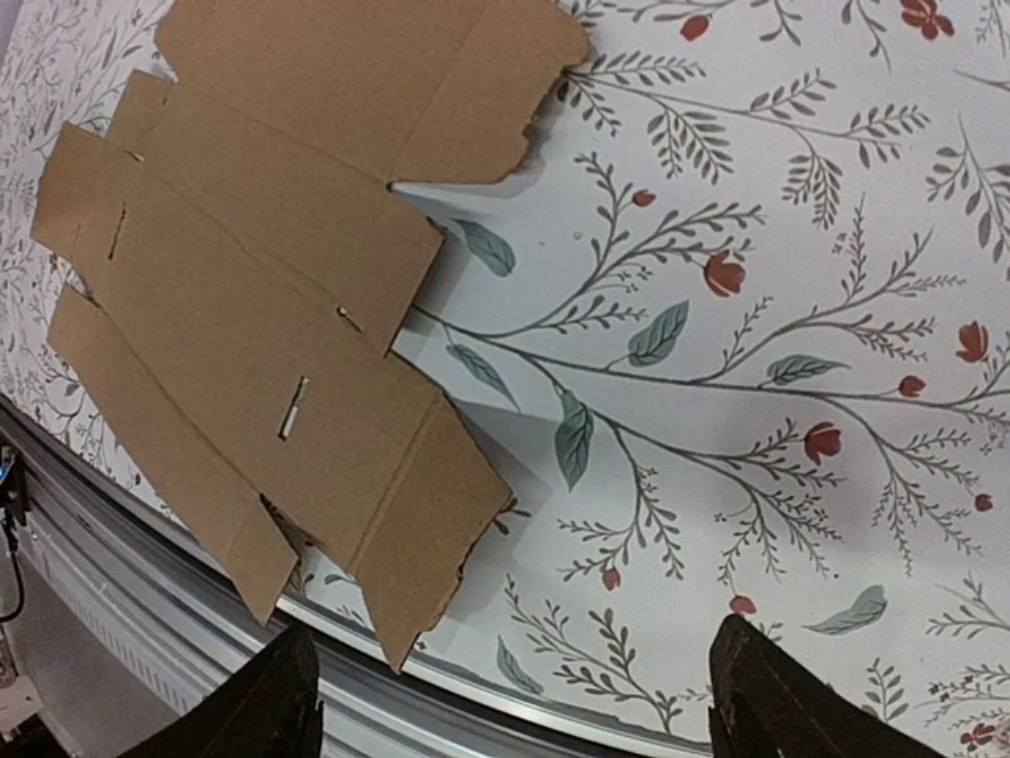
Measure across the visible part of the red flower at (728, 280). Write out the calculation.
Physical size ≈ 1.2 cm
Edge pixels: (708, 260), (739, 291)
Apparent size = √((739 − 708)² + (291 − 260)²) = 44 px
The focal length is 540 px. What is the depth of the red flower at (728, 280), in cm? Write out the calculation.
Distance = focal length × physical size ÷ apparent size = 540 × 1.2 ÷ 44 = 14.7 cm
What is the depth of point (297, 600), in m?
0.219
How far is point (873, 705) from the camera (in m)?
0.132
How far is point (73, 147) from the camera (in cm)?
25.1
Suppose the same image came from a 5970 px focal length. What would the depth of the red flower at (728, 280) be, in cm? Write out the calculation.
Distance = focal length × physical size ÷ apparent size = 5970 × 1.2 ÷ 44 = 162.8 cm
